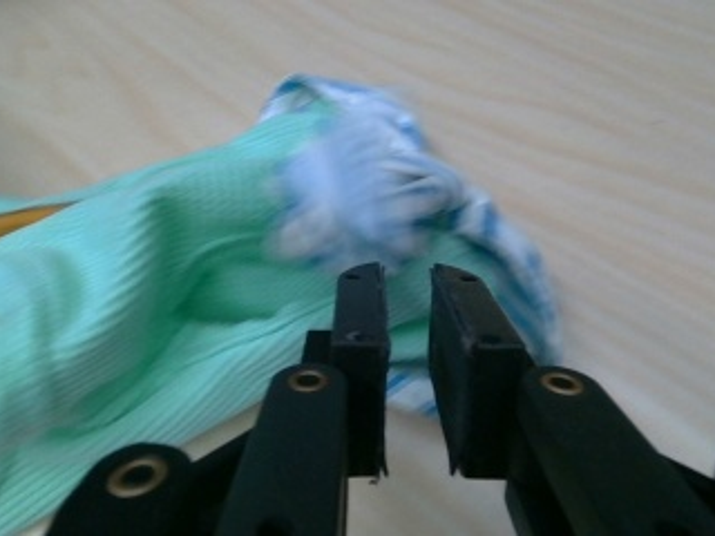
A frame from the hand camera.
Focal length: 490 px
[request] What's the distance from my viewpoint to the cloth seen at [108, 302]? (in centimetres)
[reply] The camera is 10.7cm from the cloth seen at [108, 302].
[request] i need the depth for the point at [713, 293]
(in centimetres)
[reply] About 15.2cm.
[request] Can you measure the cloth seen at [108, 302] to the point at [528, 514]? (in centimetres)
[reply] ~9.2cm
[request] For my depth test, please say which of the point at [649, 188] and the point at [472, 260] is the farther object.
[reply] That would be the point at [649, 188].
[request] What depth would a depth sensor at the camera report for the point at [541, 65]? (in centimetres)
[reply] Maybe 21.0cm.
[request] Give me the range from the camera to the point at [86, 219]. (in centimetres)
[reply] Its depth is about 12.2cm.
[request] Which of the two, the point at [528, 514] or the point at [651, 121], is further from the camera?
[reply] It would be the point at [651, 121].
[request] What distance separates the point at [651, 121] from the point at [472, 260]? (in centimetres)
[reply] Close to 10.8cm.
